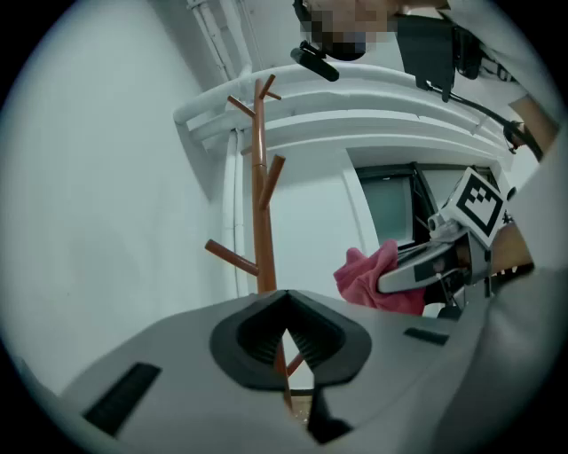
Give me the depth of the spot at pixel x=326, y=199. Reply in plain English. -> The spot at pixel x=326, y=199 lies at roughly 33.3 in from the camera.
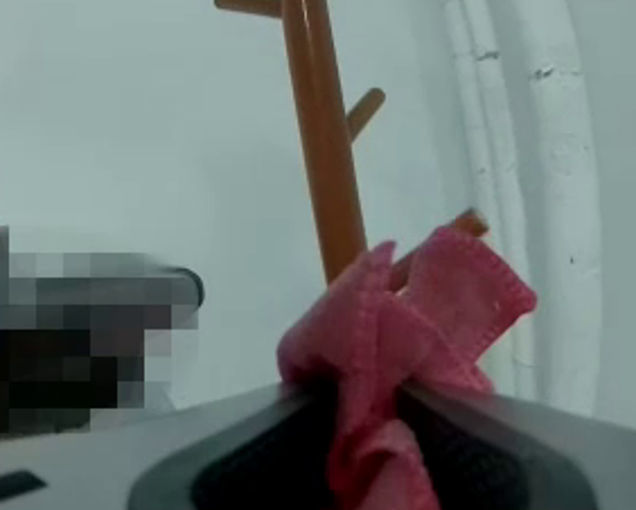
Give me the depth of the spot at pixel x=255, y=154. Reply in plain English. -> The spot at pixel x=255, y=154 lies at roughly 31.3 in from the camera.
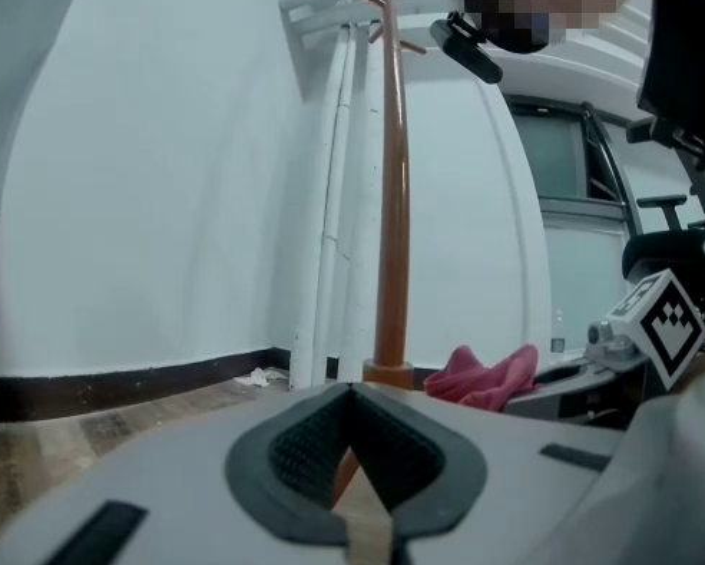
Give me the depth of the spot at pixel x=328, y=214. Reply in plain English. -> The spot at pixel x=328, y=214 lies at roughly 27.1 in from the camera.
